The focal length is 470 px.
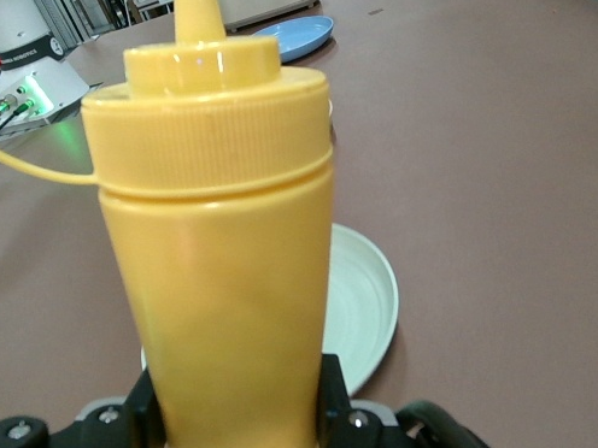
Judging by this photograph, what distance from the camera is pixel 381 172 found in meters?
0.493

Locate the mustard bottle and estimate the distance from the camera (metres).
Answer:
(216, 267), 0.095 metres

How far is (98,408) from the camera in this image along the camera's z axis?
0.388 feet

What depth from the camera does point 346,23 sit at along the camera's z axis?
36.24 inches

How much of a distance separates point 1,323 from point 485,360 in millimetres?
453

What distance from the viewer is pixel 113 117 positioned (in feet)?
0.275

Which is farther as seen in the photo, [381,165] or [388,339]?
[381,165]

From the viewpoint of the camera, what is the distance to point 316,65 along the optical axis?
2.576 feet

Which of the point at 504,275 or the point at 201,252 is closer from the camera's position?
the point at 201,252

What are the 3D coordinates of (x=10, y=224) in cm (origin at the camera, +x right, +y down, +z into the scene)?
(-40.3, 0.1, 62.9)

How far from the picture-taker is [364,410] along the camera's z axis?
12.1 centimetres

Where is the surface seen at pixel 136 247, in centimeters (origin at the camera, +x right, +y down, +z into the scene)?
(-3.4, 0.5, 9.6)

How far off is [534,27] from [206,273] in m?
0.742

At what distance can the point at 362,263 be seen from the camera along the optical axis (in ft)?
1.242

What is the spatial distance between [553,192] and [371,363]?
9.11 inches

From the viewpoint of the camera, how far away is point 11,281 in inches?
20.51

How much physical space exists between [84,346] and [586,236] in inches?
16.63

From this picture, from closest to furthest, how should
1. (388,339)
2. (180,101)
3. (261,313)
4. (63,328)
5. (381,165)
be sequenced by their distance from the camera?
1. (180,101)
2. (261,313)
3. (388,339)
4. (63,328)
5. (381,165)
